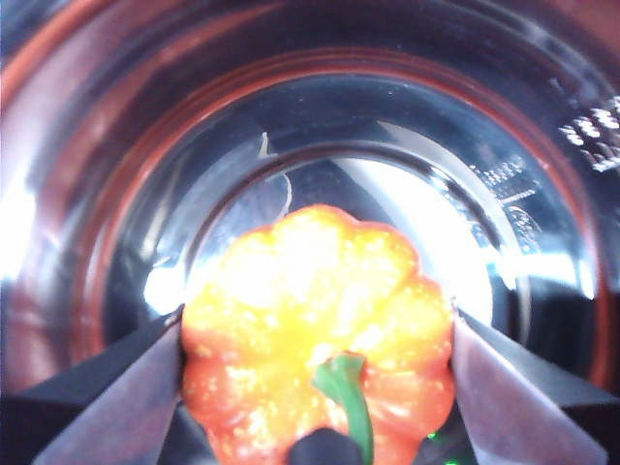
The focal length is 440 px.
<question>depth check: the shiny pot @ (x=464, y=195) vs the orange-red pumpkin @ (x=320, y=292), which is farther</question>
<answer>The shiny pot.</answer>
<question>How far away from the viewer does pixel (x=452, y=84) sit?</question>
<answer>15 cm.</answer>
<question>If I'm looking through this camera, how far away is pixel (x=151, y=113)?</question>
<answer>14 cm.</answer>
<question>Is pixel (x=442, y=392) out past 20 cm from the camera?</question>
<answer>No.</answer>
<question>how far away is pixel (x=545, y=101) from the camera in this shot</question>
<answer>14 cm.</answer>
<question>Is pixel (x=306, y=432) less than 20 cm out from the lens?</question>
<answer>Yes.</answer>
